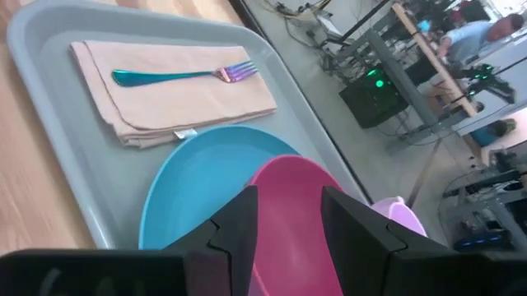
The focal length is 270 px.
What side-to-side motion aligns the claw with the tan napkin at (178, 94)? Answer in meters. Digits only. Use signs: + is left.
+0.108
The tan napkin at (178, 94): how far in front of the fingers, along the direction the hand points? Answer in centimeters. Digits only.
20.8
